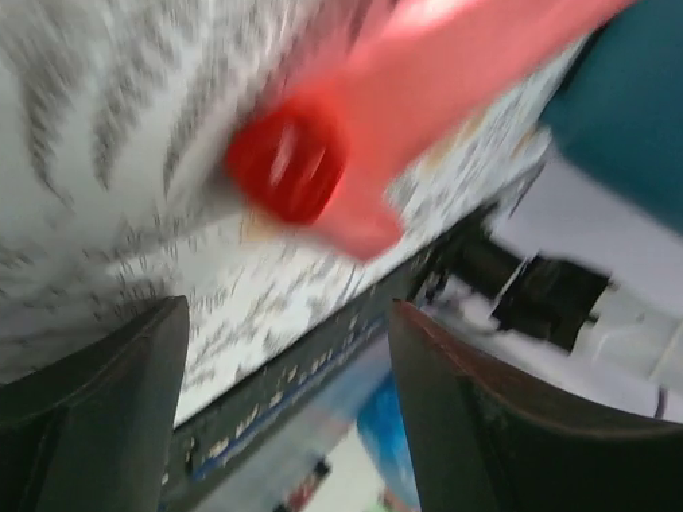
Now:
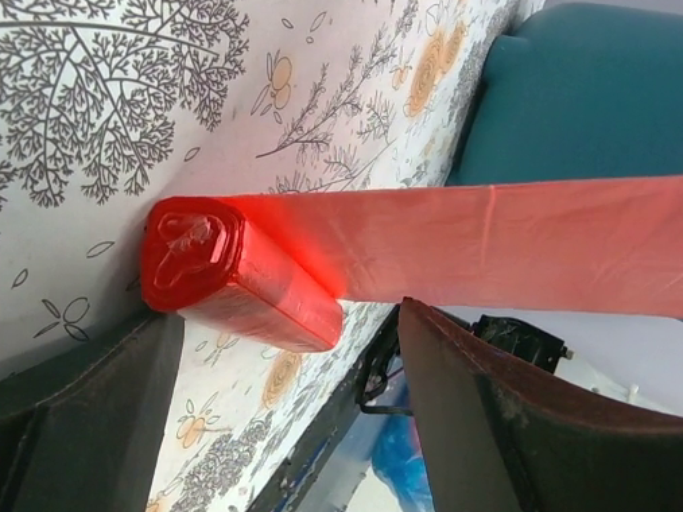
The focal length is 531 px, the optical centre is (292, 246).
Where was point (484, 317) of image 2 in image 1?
[538, 257]
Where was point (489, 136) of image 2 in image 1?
[607, 57]
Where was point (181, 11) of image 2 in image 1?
out of view
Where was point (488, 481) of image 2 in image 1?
on the gripper
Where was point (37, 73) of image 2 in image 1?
out of view
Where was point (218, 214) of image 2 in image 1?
moved
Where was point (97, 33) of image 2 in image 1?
out of view
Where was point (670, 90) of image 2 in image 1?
out of view
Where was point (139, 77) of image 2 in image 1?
out of view
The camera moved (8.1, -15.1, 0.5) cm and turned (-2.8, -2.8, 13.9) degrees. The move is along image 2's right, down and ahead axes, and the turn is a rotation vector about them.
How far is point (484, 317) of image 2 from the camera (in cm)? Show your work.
In image 1: (538, 257)
Lens distortion: small
Corrected for the turn = (538, 257) rotated by (2.8, 2.8, -13.9) degrees = (563, 167)
Disparity in y = 167 - 317 = -150 px
Pixels from centre = 167 - 246 = -79 px
Depth = (focal length * move down - pixels from centre * move ahead) / disparity = (531 * (-15.1) - (-79) * 0.5) / (-150) = (-8018.1 - (-39.5)) / (-150) = -7978.6 / (-150) = 53.2 cm
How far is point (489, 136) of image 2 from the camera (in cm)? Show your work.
In image 1: (607, 57)
Lens distortion: small
Corrected for the turn = (607, 57) rotated by (2.8, 2.8, -13.9) degrees = (589, -56)
Disparity in y = -56 - 136 = -192 px
Pixels from centre = -56 - 246 = -302 px
Depth = (focal length * move down - pixels from centre * move ahead) / disparity = (531 * (-15.1) - (-302) * 0.5) / (-192) = (-8018.1 - (-151)) / (-192) = -7867.1 / (-192) = 41.0 cm
